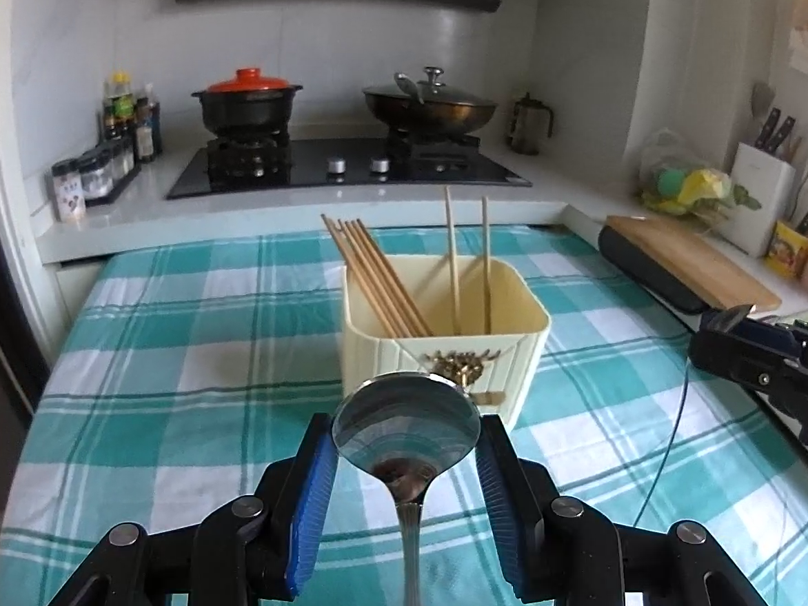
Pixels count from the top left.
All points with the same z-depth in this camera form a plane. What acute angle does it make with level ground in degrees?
57
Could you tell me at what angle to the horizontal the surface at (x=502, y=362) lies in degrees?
90
